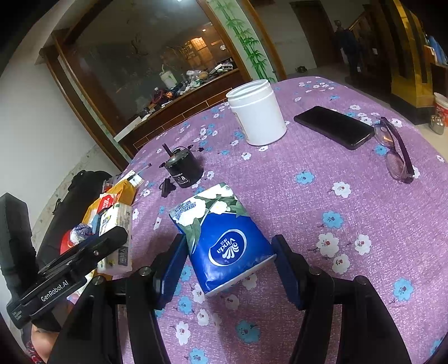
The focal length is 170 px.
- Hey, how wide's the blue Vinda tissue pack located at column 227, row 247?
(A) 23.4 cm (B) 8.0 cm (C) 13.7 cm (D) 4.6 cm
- (D)
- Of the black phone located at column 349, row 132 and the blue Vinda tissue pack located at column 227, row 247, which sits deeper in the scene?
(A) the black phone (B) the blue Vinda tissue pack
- (A)
